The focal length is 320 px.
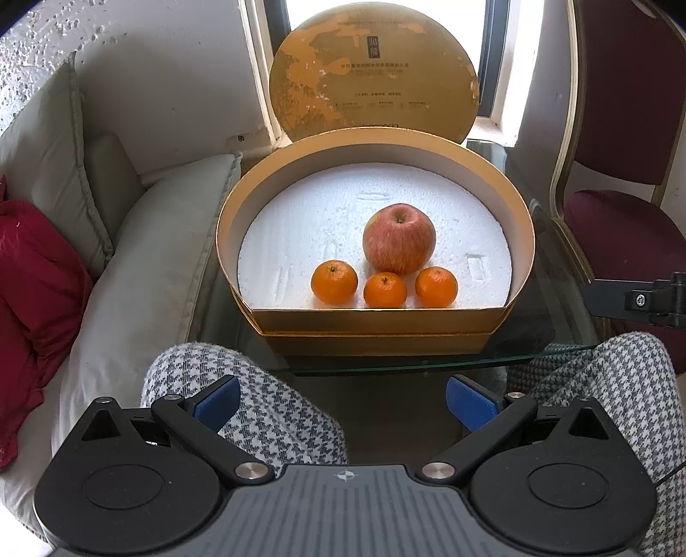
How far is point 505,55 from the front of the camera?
1.566ft

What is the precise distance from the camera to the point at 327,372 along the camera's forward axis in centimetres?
34.7

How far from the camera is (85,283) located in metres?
0.440

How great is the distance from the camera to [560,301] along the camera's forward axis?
1.238 feet

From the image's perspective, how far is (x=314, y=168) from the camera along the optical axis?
1.509ft

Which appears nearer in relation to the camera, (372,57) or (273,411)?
(273,411)

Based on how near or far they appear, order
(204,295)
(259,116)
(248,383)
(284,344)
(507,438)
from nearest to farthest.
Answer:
(507,438) → (248,383) → (284,344) → (204,295) → (259,116)

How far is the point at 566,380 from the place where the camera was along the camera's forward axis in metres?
0.331

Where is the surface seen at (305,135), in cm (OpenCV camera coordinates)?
(-6.7, -26.9, 47.3)

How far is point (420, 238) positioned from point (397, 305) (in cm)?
7.5

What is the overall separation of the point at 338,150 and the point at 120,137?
508 mm

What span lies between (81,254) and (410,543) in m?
0.644

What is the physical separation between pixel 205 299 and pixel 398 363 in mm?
265

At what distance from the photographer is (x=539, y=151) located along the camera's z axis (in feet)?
1.715

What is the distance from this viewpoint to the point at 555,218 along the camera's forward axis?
1.625 ft

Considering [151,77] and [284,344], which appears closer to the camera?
[284,344]

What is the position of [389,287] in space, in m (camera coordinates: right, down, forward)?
(0.042, -0.012, 0.320)

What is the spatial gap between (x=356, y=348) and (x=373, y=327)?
42mm

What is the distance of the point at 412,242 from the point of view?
12.85 inches

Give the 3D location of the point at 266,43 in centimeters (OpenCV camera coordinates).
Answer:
(-15.6, -49.0, 45.5)

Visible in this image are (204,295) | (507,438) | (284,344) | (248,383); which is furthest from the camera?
(204,295)

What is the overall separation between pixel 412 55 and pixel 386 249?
0.381 metres

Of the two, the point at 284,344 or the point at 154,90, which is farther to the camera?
the point at 154,90
